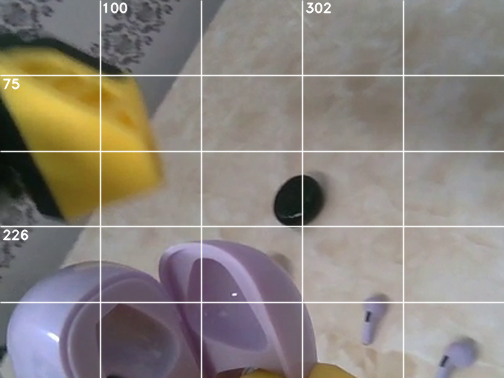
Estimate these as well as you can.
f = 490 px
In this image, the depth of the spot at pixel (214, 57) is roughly sixty-nine centimetres.
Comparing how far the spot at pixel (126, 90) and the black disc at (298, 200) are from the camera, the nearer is the spot at pixel (126, 90).
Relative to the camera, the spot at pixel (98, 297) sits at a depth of nine centimetres.
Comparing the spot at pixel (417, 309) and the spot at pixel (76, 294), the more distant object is the spot at pixel (417, 309).
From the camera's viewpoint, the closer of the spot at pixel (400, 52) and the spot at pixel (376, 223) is the spot at pixel (376, 223).
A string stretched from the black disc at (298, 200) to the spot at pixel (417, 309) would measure fourteen centimetres.
